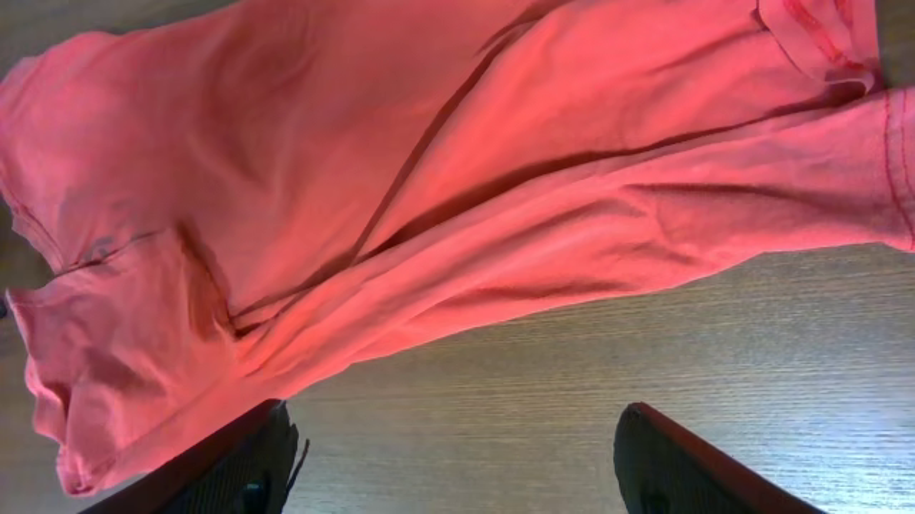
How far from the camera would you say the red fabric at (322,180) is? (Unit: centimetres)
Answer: 34.2 centimeters
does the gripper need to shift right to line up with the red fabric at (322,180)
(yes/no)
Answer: no
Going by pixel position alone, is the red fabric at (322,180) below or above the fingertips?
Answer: above
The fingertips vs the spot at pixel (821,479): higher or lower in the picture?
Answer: higher
